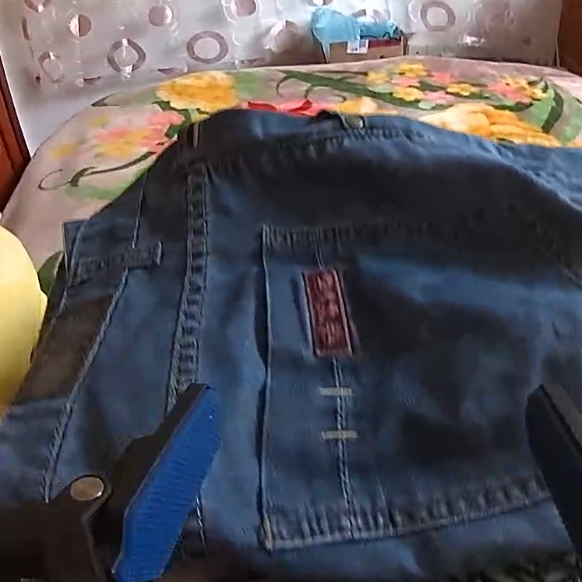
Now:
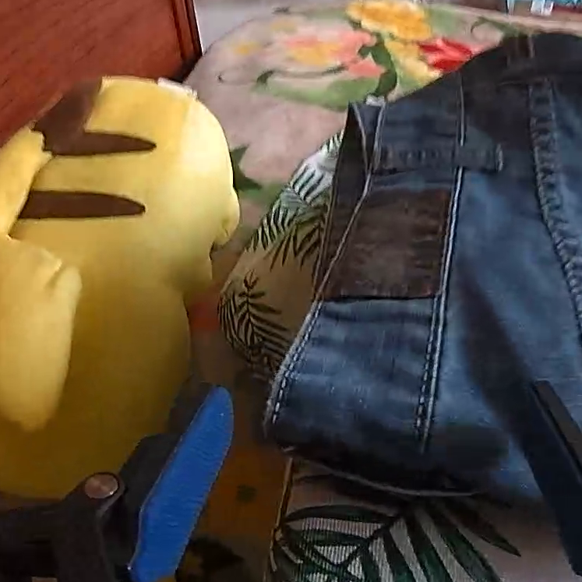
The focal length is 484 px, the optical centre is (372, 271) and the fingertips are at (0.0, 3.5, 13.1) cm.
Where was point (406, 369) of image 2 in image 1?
[40, 453]
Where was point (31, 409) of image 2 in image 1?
out of view
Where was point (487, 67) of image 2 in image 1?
[164, 165]
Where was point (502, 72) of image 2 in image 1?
[172, 167]
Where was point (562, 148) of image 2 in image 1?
[214, 229]
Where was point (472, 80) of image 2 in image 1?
[148, 182]
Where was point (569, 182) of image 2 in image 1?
[218, 261]
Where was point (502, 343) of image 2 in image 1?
[104, 428]
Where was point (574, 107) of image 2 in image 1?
[231, 184]
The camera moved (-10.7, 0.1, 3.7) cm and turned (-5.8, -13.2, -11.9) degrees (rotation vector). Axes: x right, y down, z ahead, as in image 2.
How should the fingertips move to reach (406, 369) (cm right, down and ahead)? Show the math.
In image 1: (40, 453)
Lens distortion: too large to triangulate
Estimated depth ≈ 13.6 cm
Right of the camera = (x - centre x) × depth / focal length = (406 - 372) × 13.6 / 484 = 1.0 cm
Down from the camera = (y - centre y) × depth / focal length = (369 - 271) × 13.6 / 484 = 2.8 cm
From the fingertips = (right, down, depth) - fingertips = (1.0, 2.8, 13.6) - (0.0, 3.5, 13.1) = (1.0, -0.7, 0.5) cm
If I closed now, would that point be between the fingertips? maybe
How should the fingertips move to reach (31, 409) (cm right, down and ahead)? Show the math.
In image 1: out of view, so can't triangulate
Estimated depth ≈ 20.7 cm
Right of the camera ≈ -18.5 cm
Down from the camera ≈ 7.5 cm
From the fingertips = (right, down, depth) - fingertips = (-18.5, 7.5, 20.7) - (0.0, 3.5, 13.1) = (-18.5, 4.0, 7.6) cm
If I closed now, would that point be between the fingertips? no
